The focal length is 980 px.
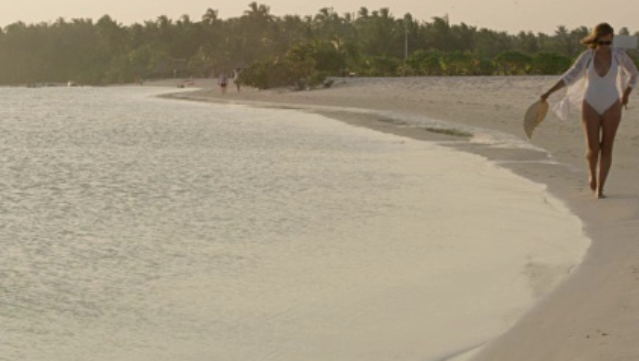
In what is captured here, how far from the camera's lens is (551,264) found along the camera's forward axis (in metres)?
8.11

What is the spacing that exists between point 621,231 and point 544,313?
3.31m

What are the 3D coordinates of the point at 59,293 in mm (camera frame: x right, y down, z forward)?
(-2131, 926, 7974)

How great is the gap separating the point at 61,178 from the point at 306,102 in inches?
1555

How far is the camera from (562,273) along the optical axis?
301 inches

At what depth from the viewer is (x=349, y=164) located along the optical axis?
19.0m

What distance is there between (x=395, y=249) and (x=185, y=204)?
504 centimetres

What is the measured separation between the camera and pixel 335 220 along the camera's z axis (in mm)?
11758

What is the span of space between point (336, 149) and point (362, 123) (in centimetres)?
1097

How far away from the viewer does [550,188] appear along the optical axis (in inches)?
522

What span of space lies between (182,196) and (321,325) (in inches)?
339

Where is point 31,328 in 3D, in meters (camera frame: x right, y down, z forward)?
(-2.01, 1.03, 6.77)

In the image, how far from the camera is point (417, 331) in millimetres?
6245

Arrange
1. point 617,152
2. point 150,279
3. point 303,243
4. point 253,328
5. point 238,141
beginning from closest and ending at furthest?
point 253,328 → point 150,279 → point 303,243 → point 617,152 → point 238,141

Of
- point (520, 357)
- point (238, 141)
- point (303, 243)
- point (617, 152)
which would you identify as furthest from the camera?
point (238, 141)

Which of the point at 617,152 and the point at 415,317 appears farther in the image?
the point at 617,152

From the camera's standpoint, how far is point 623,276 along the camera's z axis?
7039mm

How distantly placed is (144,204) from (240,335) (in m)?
8.06

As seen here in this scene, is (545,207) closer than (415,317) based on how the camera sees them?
No

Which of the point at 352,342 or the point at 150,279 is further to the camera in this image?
the point at 150,279

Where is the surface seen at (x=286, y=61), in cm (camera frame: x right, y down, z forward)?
(-260, -948, 7787)

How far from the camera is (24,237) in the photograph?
36.6ft

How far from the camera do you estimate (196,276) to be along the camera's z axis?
852 centimetres
